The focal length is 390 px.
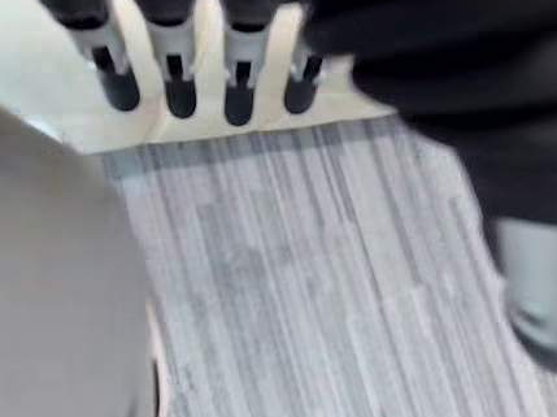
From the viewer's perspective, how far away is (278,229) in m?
0.726

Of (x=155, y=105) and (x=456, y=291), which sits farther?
(x=456, y=291)

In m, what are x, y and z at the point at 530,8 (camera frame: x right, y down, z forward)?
(0.038, -0.031, 0.063)

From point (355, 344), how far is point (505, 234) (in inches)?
26.31

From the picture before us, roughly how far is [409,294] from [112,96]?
81.6cm

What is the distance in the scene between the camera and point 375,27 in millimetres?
69

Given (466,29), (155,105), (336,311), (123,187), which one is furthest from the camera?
(336,311)

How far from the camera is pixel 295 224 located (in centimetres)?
74.8

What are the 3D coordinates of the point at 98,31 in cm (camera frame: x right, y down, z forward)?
(-6.5, -6.3, 13.2)

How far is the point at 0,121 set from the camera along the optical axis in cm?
15.8

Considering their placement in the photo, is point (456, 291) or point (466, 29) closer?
point (466, 29)

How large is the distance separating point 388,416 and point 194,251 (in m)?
0.495

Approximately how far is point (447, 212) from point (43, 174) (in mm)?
958

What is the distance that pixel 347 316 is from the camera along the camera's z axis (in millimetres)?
777

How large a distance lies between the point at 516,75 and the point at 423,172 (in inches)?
37.07

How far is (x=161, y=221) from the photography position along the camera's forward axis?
1.996 ft

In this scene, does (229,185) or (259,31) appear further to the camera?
(229,185)

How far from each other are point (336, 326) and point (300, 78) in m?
0.643

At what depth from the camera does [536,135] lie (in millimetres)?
84

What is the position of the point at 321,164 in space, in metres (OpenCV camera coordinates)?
(0.085, -0.091, 0.805)

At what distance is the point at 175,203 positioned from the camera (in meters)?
0.626

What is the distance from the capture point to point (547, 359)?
220 millimetres

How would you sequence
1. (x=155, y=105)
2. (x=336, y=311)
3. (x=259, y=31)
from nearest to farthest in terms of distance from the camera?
(x=259, y=31), (x=155, y=105), (x=336, y=311)
